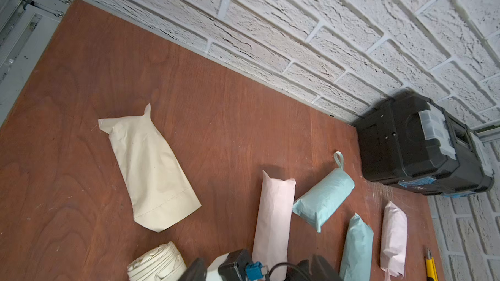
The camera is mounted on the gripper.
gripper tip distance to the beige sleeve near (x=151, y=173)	229mm
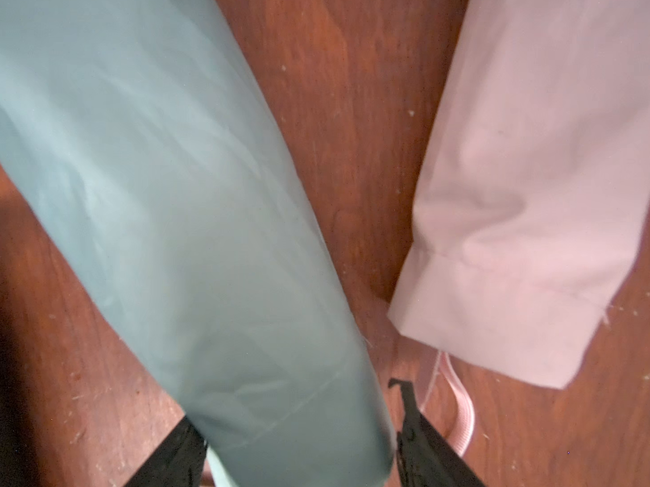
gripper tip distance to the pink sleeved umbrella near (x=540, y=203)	91mm
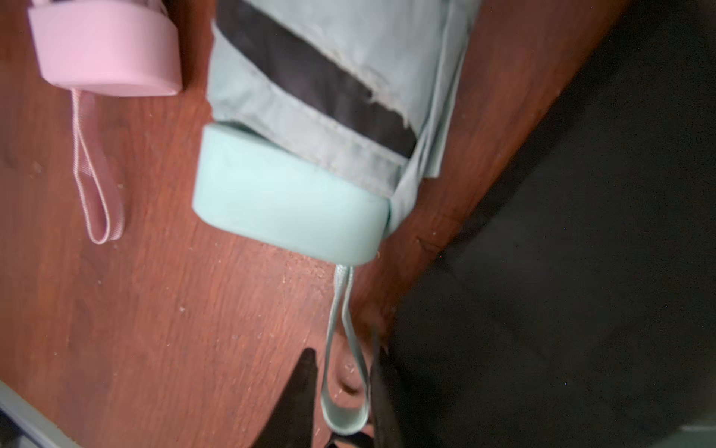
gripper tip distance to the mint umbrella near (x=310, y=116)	83mm
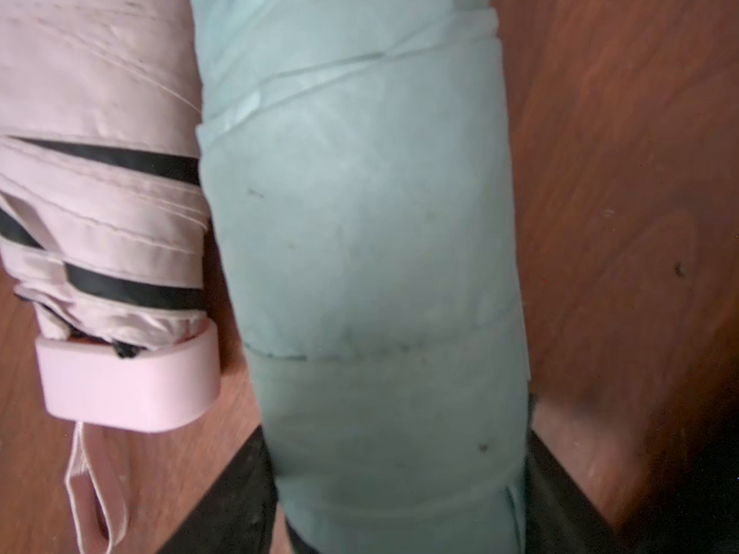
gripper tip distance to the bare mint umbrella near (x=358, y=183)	65mm
